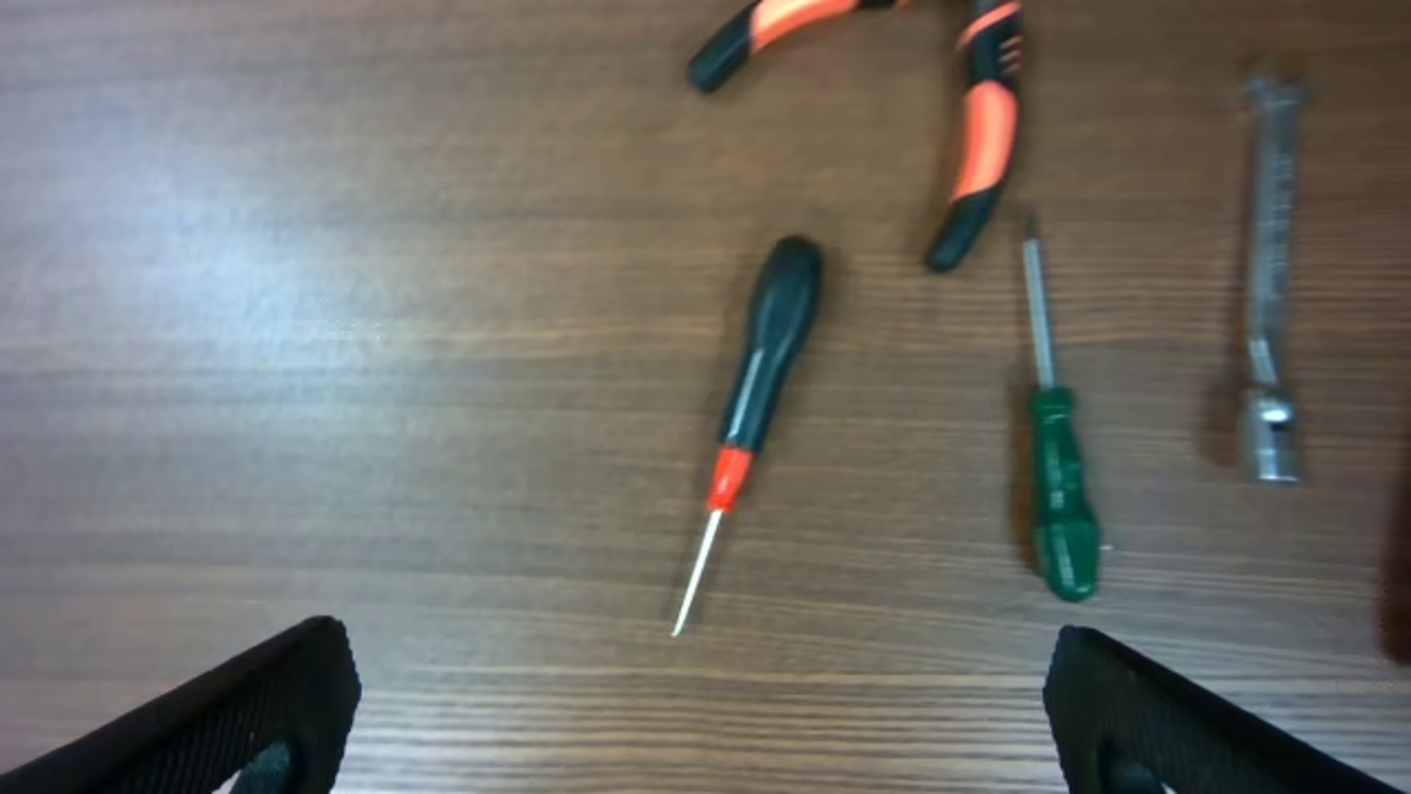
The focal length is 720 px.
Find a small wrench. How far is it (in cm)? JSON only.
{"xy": [1275, 95], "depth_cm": 24.7}
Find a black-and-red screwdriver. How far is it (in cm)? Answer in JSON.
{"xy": [790, 276], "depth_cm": 24.2}
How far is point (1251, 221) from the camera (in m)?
0.25
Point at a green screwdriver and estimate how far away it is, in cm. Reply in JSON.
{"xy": [1070, 543], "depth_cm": 23.9}
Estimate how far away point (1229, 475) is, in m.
0.25
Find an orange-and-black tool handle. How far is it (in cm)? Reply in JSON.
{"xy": [993, 40], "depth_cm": 23.9}
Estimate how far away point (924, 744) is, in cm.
26.0
